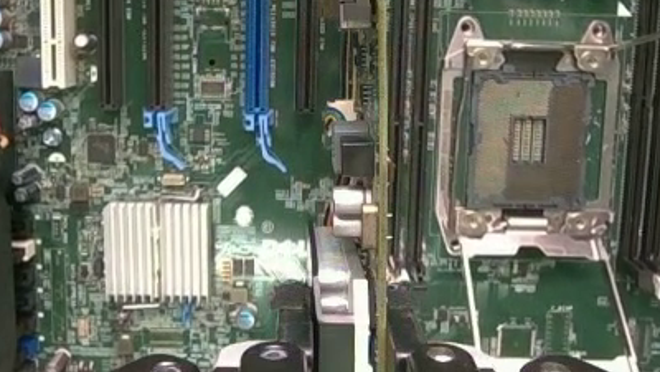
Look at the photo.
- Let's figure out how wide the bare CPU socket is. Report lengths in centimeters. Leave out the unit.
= 7.7
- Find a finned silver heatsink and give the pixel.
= (155,245)
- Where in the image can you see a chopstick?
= Not in view.
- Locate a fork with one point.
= Not in frame.
